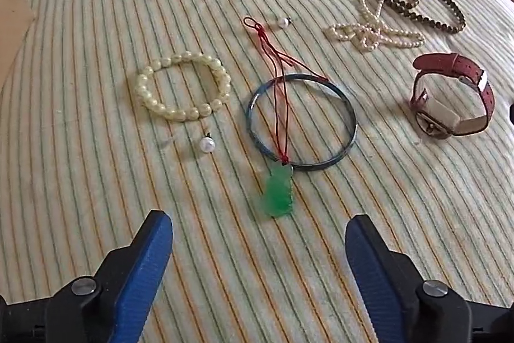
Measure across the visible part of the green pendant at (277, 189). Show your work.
Physical size ≈ 3.1 cm
Edges: (277, 162), (277, 217)
Size in pixels = 217 - 162 = 55 px
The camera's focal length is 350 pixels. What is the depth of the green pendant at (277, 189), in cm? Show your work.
Distance = focal length × physical size / size in pixels = 350 × 3.1 / 55 = 19.7 cm
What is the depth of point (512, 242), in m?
0.170
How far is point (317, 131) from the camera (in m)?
0.209
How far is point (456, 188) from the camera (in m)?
0.191
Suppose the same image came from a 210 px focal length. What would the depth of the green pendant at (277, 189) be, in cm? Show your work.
Distance = focal length × physical size / size in pixels = 210 × 3.1 / 55 = 11.8 cm
